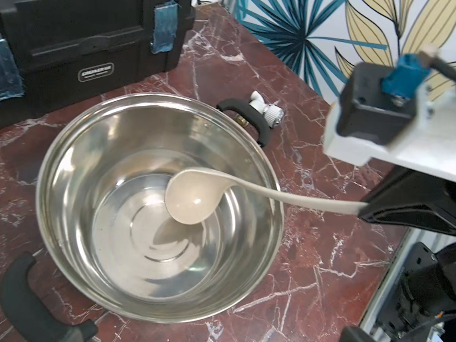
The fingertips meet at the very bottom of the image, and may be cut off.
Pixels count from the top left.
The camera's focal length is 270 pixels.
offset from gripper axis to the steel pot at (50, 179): 157mm to the left; 27mm down
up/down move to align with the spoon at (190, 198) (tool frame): 92mm down
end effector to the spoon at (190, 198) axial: 256mm
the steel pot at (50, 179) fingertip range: 238mm
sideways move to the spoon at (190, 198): 26mm to the left
